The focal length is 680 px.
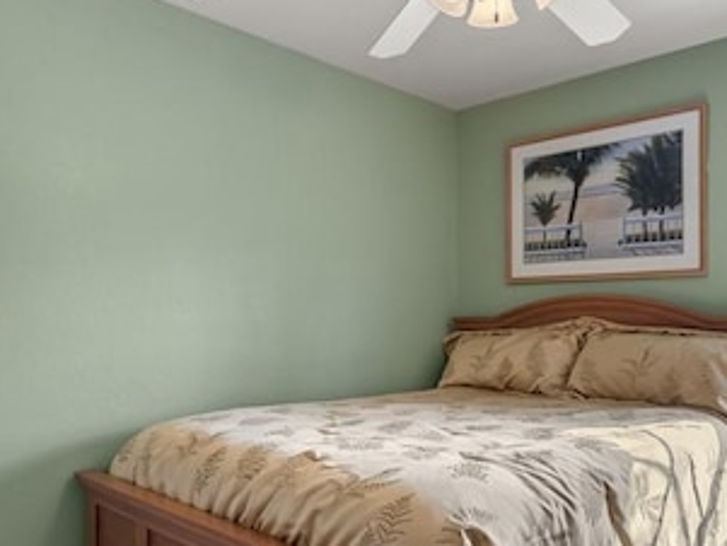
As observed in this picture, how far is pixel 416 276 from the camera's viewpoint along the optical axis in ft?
12.9

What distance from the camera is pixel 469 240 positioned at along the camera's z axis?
4127mm

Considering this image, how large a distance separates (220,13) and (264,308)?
4.16 ft

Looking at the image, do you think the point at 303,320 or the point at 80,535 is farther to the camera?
the point at 303,320

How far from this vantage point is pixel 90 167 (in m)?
2.64

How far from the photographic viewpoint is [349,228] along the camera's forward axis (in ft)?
11.7

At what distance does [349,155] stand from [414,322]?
1.00 m

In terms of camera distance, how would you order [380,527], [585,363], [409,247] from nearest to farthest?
[380,527]
[585,363]
[409,247]

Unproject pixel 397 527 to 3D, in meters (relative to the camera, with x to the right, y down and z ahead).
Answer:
(0.08, 0.55, 1.43)

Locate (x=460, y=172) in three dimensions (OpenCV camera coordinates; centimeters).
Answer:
(61, -61, 424)

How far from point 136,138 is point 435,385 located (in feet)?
7.07

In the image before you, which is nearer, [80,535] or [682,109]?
[80,535]

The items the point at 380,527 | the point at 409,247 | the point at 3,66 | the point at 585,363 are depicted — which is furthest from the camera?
the point at 409,247

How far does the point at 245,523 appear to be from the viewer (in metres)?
1.80

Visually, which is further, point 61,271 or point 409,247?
point 409,247

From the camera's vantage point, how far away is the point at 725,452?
7.65 feet

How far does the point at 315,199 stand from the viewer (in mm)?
3416

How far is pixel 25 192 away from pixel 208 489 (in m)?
1.26

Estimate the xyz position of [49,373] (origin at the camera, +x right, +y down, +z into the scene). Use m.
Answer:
(-1.11, 0.37, 2.47)

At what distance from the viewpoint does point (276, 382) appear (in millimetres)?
3171

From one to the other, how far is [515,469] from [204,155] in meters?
1.97

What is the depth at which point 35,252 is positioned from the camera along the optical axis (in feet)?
8.12

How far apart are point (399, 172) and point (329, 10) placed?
44.1 inches
